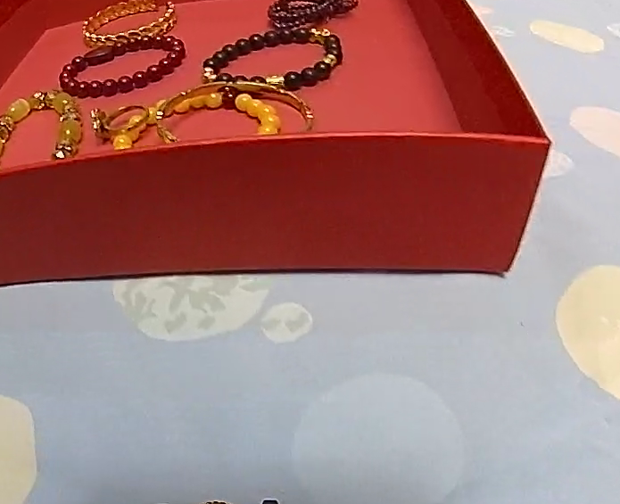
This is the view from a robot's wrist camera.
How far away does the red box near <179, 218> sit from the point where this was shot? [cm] ~15.0 centimeters.
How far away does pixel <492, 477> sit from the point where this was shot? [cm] ~12.4 centimeters.
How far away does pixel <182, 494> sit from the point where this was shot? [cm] ~12.2 centimeters.
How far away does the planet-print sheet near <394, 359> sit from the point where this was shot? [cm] ~14.8 centimeters.
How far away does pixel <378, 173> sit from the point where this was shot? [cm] ~13.8 centimeters.
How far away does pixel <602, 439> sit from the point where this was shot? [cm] ~12.9 centimeters.
